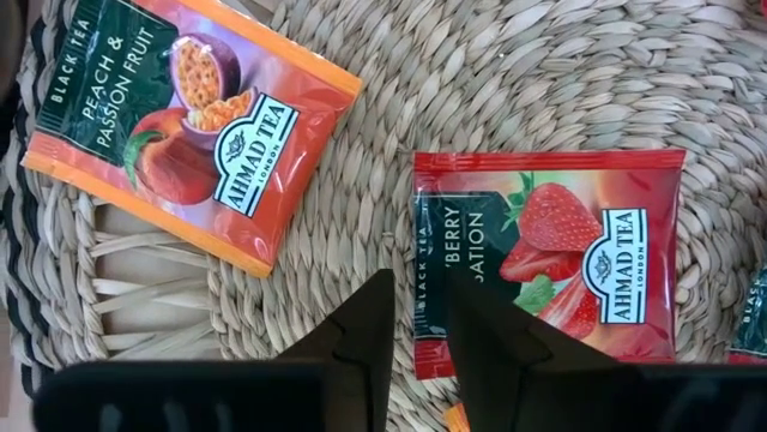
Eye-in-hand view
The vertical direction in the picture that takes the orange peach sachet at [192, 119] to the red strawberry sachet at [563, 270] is down.
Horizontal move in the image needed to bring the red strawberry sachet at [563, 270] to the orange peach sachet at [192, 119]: left.
